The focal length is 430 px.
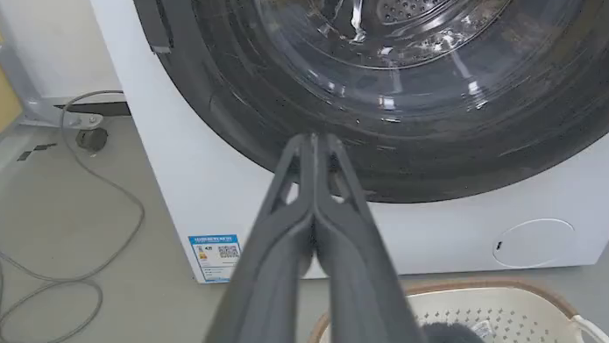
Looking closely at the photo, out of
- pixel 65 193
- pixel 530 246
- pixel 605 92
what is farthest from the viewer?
pixel 65 193

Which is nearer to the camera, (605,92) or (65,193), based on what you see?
(605,92)

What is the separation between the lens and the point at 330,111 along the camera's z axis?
455 millimetres

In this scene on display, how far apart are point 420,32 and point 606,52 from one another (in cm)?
17.7

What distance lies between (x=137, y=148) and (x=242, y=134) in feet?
2.211

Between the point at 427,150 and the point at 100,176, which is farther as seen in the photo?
the point at 100,176

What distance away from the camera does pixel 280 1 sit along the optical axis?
0.408 m

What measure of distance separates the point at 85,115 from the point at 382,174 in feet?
2.918

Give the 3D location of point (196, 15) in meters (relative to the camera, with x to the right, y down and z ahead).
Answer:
(-0.096, -0.137, 0.368)

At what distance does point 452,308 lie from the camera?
0.521 metres

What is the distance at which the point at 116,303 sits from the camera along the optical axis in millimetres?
721

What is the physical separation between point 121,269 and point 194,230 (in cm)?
25.4

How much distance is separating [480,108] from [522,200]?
0.585 ft

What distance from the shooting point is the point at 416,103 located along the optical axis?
1.530 ft

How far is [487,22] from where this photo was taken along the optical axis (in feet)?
1.428

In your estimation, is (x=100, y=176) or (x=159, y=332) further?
(x=100, y=176)

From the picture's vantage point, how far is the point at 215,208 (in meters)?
0.569

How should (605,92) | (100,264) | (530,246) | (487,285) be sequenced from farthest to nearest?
(100,264), (530,246), (487,285), (605,92)

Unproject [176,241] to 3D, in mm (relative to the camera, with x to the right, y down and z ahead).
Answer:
(-232, 125, 803)

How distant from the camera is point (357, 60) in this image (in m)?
0.463

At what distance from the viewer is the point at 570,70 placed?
384mm

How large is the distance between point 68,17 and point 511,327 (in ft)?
3.432

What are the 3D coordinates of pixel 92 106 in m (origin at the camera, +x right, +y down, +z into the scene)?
(-0.539, -0.165, 1.094)
